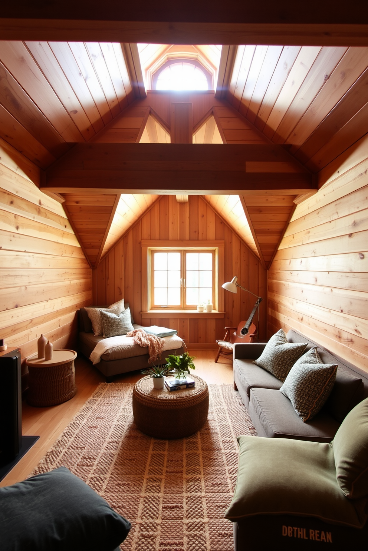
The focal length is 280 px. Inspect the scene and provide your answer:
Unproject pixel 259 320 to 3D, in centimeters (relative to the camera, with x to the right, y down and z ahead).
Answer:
(130, 77, 488)

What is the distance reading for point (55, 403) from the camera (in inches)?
113

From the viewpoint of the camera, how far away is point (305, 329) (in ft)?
10.4

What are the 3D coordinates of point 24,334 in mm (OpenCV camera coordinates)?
(-1600, 591, 2850)

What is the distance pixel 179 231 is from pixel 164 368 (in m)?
2.87

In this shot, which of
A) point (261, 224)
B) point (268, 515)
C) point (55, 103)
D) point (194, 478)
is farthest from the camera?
point (261, 224)

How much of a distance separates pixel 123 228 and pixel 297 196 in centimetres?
271

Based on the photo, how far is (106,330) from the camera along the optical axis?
401 centimetres

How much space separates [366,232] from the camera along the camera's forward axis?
2.04 metres

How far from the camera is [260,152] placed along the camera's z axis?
2941 millimetres

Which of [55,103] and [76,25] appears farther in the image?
[55,103]

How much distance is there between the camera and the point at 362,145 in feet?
6.78

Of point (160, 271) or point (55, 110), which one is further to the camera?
point (160, 271)

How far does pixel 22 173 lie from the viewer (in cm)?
265

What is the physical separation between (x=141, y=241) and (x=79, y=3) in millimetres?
3718

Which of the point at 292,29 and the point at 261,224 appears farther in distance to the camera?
the point at 261,224

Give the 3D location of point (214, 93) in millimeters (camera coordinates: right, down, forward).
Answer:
(349, -2052, 3193)

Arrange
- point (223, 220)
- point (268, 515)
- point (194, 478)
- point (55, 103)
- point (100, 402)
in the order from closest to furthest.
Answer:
point (268, 515), point (194, 478), point (55, 103), point (100, 402), point (223, 220)

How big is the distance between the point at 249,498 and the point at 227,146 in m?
2.89

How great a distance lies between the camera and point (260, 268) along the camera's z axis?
4961mm

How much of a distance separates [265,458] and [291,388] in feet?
2.66

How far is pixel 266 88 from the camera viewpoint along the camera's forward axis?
252 centimetres

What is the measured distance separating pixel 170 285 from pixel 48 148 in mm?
3000
